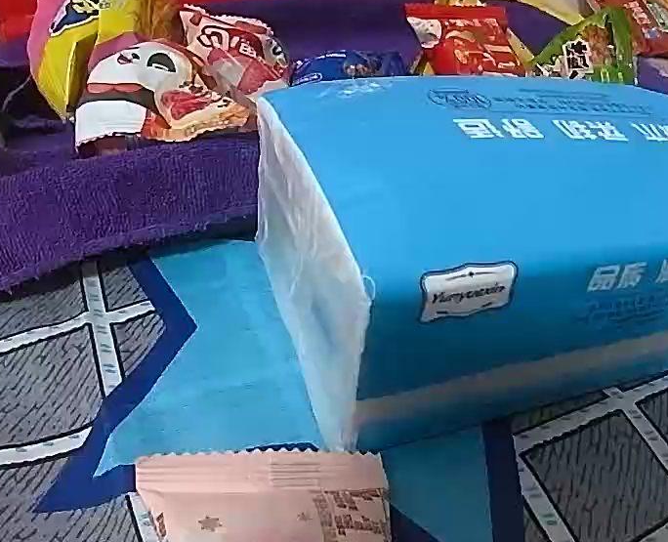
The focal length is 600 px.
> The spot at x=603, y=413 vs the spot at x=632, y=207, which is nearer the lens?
the spot at x=632, y=207
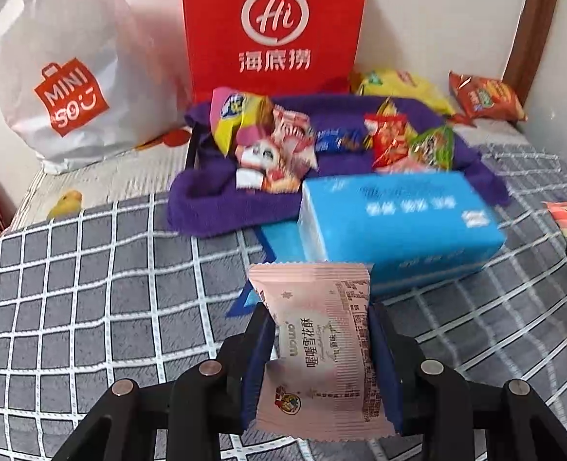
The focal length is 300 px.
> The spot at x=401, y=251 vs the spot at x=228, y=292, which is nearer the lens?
the spot at x=401, y=251
